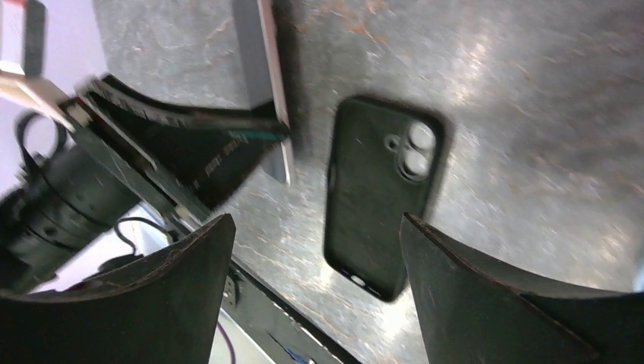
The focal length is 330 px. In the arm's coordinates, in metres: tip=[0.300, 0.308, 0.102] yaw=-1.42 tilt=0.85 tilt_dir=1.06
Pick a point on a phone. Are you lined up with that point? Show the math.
Phone: at (387, 136)
Spot straight below the gripper: (411, 167)
Offset right in the picture ≈ -0.017 m
Offset up in the picture ≈ 0.018 m
Picture right, in the arm's axes = (cos(yaw), sin(yaw)) = (cos(-1.42), sin(-1.42)) = (0.150, -0.989)
Picture up, in the arm's axes = (-sin(yaw), cos(yaw)) = (0.989, 0.150)
Move = offset right · picture right + offset up · picture up = -0.017 · (0.150, -0.989) + 0.018 · (0.989, 0.150) = (0.015, 0.020) m
Goal = tip + move = (0.300, 0.308) + (0.015, 0.020) = (0.315, 0.328) m
Length of the move = √(0.015² + 0.020²) = 0.025 m
Lined up (within 0.02 m)? 0.025 ≥ 0.02, so no
